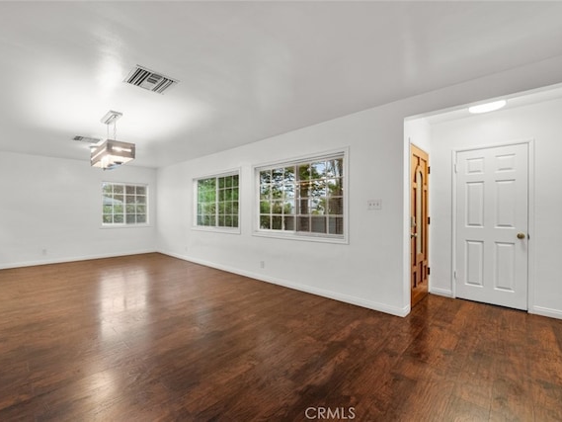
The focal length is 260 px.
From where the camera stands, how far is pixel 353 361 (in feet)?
7.48

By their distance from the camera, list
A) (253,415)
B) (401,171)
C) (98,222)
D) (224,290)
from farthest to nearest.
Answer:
(98,222)
(224,290)
(401,171)
(253,415)

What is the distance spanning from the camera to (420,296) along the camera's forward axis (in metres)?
3.82

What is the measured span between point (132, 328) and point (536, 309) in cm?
479

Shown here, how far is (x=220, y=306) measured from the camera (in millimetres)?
3503

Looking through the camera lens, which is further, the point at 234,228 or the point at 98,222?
the point at 98,222

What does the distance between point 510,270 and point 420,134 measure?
6.96 ft

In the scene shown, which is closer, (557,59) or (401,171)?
(557,59)

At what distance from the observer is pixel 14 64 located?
7.41ft

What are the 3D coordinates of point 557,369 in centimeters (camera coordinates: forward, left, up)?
(223, -224, -128)

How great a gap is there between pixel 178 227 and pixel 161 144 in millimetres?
2692

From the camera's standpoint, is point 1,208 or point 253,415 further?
point 1,208

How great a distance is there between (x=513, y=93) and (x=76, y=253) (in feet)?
28.7

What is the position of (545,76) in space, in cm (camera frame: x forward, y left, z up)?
(239, -230, 117)

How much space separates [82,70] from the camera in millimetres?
2375

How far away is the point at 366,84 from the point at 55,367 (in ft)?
12.7

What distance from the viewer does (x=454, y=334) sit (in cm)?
281

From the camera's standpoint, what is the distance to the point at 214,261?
591 cm

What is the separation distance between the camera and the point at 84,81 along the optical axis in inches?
101

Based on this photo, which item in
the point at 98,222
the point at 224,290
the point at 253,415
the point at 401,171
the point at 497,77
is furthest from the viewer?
the point at 98,222

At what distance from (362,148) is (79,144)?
5356 millimetres

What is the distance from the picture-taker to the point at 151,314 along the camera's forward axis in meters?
3.21

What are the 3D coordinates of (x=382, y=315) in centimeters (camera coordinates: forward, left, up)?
(326, -123, -128)
